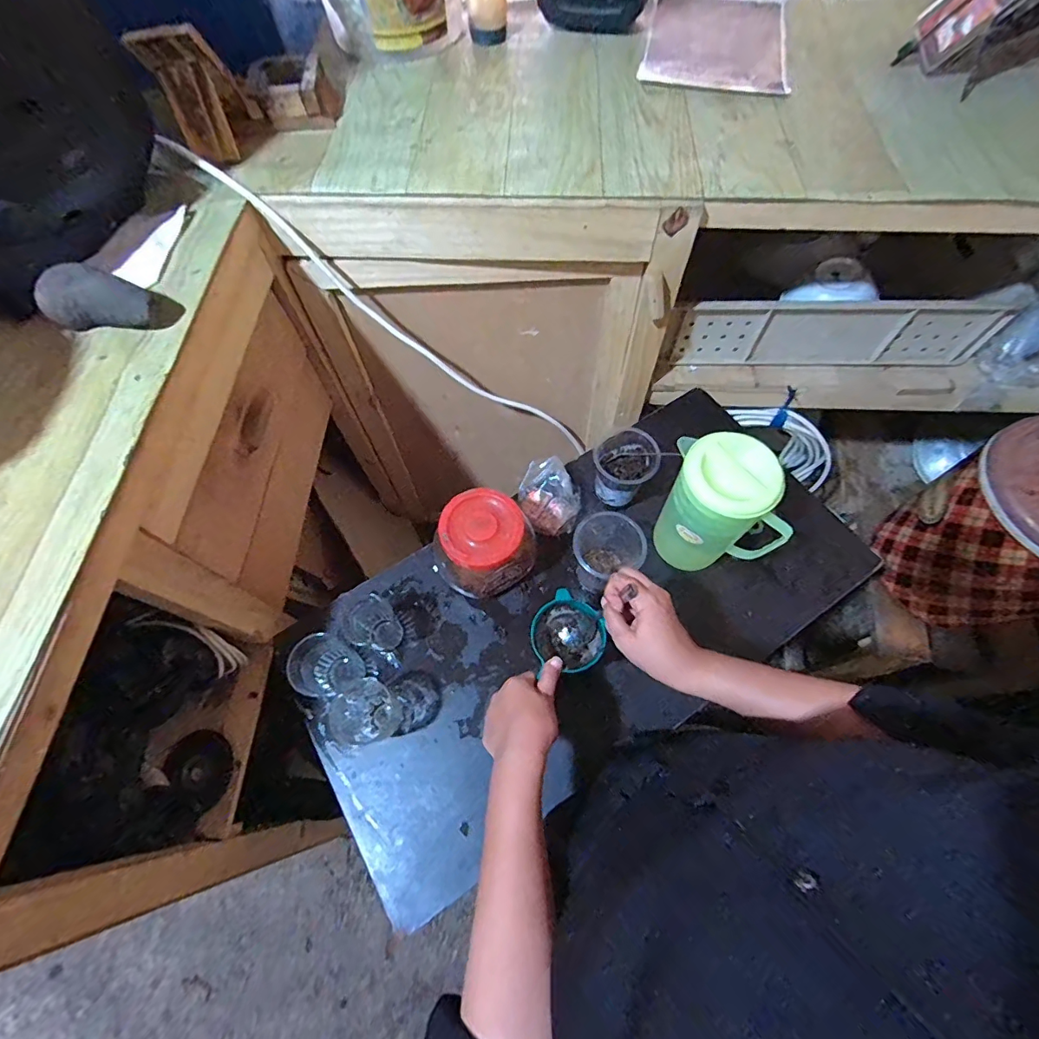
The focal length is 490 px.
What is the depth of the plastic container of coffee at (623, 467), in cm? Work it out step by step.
Opposite edges: (626, 428), (626, 506)
Real span ≈ 11.0 cm
Span in pixels = 506 − 428 = 78 px
Distance = focal length × real span ÷ span in pixels = 490 × 11.0 ÷ 78 = 69.1 cm
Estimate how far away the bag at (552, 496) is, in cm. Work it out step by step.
Opposite edges: (531, 462), (566, 532)
Real span ≈ 11.8 cm
Span in pixels = √((566 − 531)² + (532 − 462)²) = 78 px
Distance = focal length × real span ÷ span in pixels = 490 × 11.8 ÷ 78 = 74.1 cm
